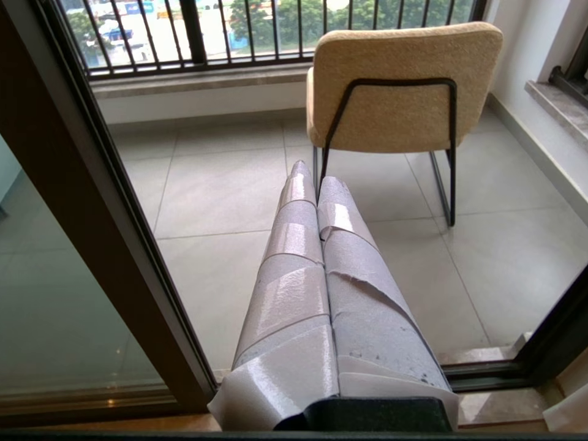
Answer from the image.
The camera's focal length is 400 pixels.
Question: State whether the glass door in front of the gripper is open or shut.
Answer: It is open

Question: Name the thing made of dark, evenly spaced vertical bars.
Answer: A balcony railing

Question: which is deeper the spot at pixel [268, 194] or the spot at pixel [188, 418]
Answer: the spot at pixel [268, 194]

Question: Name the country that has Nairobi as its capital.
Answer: Nairobi is the capital of Kenya.

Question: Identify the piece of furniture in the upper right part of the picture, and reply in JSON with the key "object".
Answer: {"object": "chair"}

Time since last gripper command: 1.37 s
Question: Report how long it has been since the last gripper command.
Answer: It has been 1.37 s since the last gripper command.

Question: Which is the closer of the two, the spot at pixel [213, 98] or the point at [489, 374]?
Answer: the point at [489, 374]

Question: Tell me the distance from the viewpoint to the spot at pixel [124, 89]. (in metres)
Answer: 1.95 m

